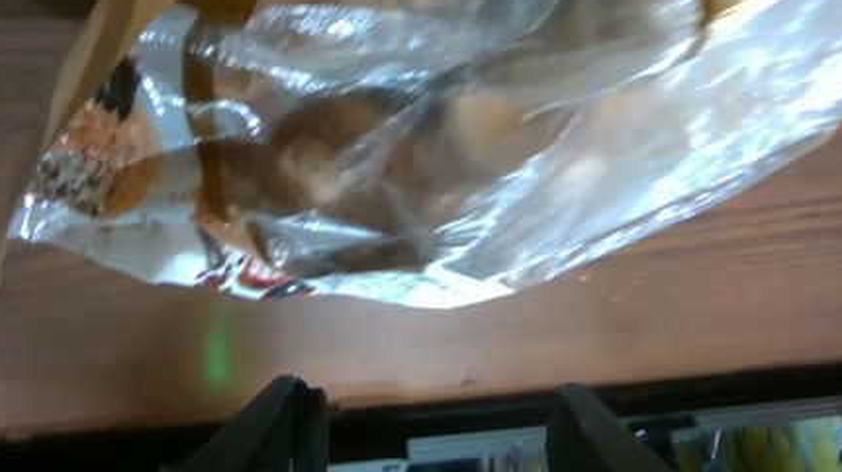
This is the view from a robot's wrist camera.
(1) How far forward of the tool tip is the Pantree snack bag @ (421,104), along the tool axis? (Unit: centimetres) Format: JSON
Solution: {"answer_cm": 3.0}
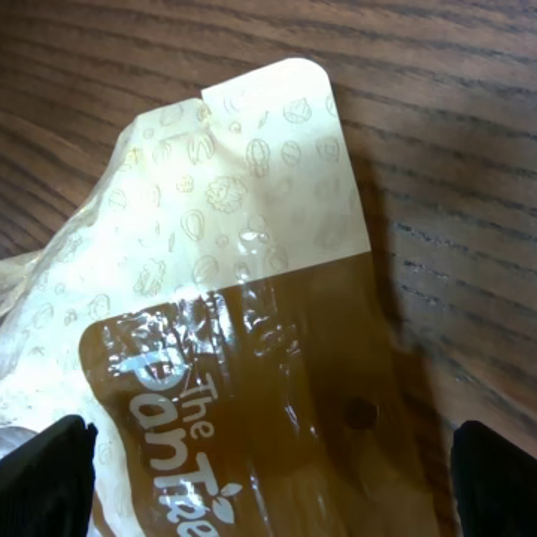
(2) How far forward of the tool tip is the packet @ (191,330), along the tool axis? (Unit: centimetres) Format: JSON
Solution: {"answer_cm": 1.4}
